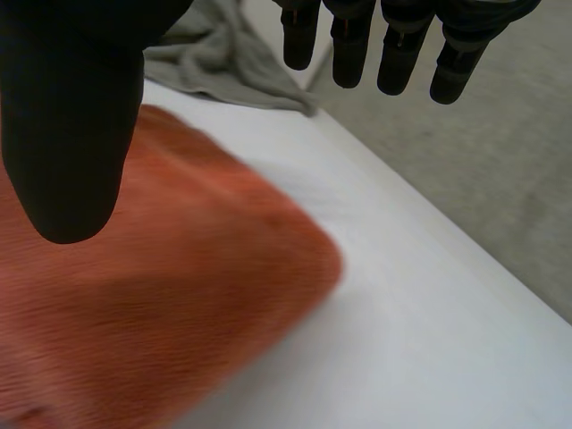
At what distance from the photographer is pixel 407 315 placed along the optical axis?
318 mm

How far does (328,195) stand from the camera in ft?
1.479

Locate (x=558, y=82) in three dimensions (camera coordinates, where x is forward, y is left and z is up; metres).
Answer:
(0.567, -0.448, 0.210)

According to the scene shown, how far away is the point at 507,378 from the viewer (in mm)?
317

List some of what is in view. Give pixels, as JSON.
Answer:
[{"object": "towel", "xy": [152, 304]}]

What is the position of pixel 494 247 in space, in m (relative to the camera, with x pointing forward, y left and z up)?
(0.628, -0.381, -0.064)

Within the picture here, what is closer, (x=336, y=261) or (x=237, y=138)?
(x=336, y=261)

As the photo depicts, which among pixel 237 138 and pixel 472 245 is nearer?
pixel 237 138

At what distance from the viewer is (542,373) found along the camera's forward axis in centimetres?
36.3

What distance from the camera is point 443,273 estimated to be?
0.435m

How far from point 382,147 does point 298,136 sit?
280 millimetres

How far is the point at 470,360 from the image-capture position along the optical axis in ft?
1.018

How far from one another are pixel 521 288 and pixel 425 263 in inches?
10.15

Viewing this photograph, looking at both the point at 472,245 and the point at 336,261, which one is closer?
the point at 336,261

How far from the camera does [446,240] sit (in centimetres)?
55.1

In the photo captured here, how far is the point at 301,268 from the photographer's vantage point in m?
0.230

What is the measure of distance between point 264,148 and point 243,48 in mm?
299

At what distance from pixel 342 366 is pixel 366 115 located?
0.698 m
